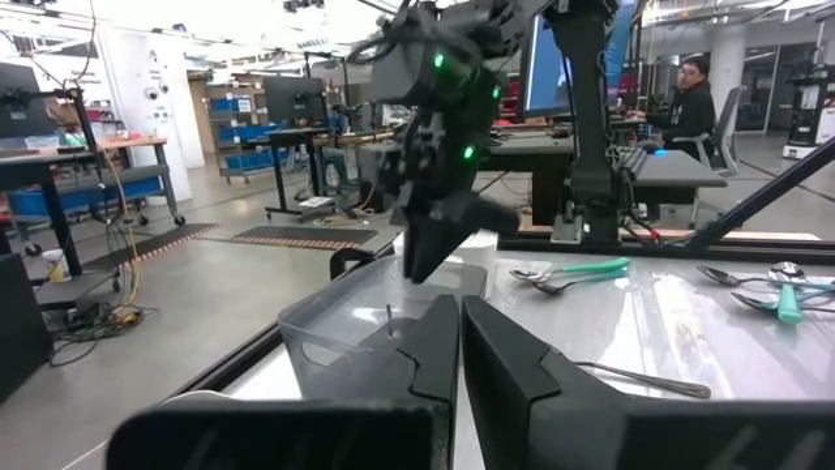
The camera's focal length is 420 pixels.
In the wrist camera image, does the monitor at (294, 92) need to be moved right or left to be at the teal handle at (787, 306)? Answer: right
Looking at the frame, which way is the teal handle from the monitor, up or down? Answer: down
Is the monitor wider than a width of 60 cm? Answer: no
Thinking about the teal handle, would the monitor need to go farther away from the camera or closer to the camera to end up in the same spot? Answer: closer
